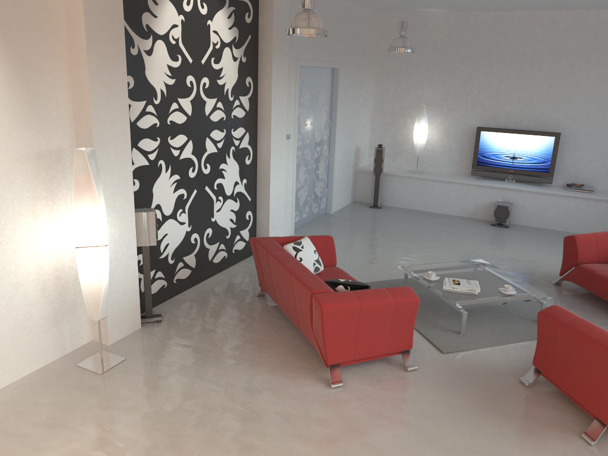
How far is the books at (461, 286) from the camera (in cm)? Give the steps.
Edges: (443, 284), (480, 288)
Real span ≈ 38.5 cm
Apparent span = sqrt((480 - 443)^2 + (288 - 284)^2) = 37 px
Focal length ≈ 530 px
Distance = focal length * real span / apparent span = 530 * 38.5 / 37 = 551.5 cm
